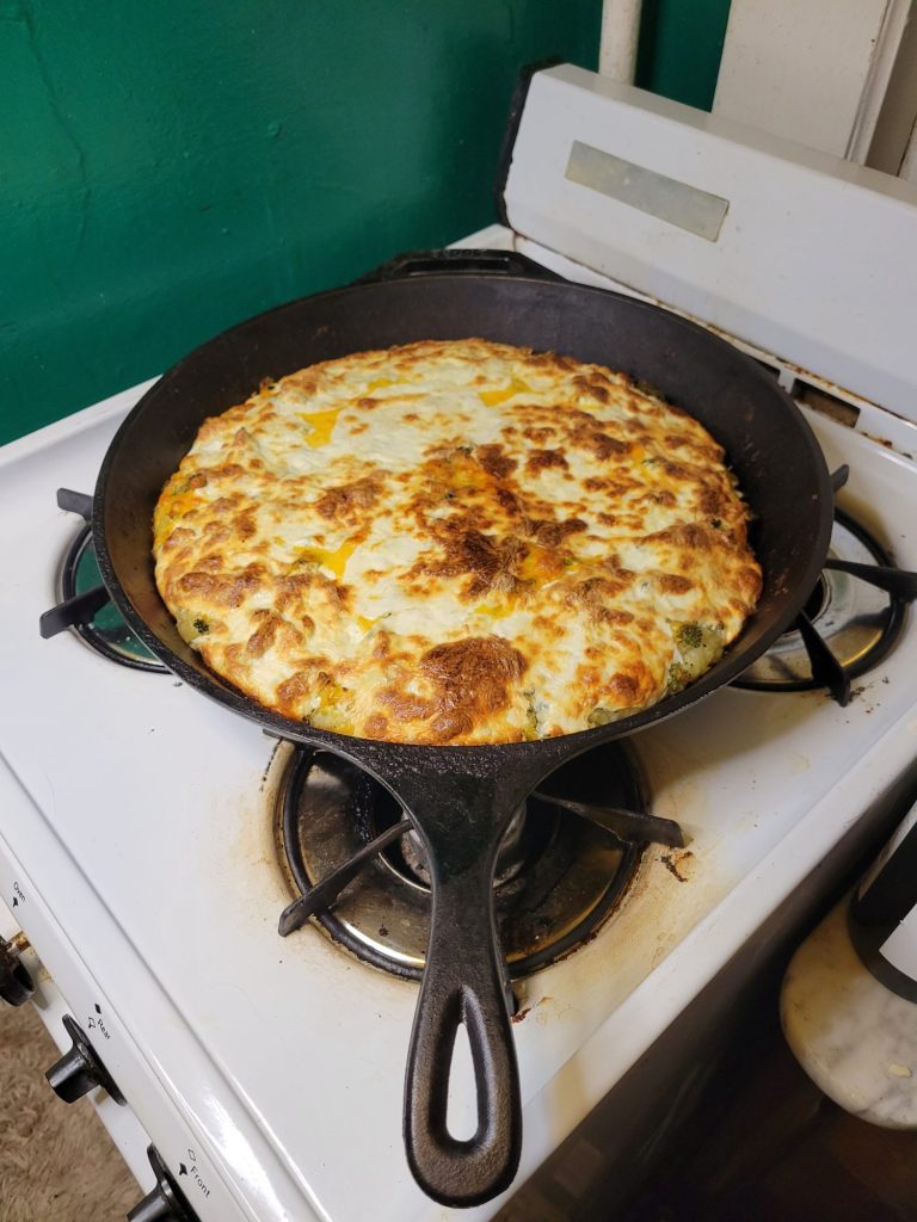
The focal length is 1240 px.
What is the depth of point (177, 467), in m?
0.642
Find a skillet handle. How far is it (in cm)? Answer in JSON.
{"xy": [488, 1037], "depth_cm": 39.5}
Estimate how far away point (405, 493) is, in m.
0.612
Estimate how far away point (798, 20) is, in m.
0.702
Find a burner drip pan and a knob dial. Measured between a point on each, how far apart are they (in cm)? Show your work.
Burner drip pan: at (399, 894), depth ≈ 51.2 cm
Knob dial: at (80, 1069), depth ≈ 52.4 cm
Difference in the image plane ≈ 15.6 cm
Depth difference = 52.4 − 51.2 = 1.2 cm
Total distance = √(difference in the image plane² + depth difference²) = √(15.6² + 1.2²) = 15.6 cm
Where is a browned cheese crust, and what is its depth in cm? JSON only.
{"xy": [453, 545], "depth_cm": 57.7}
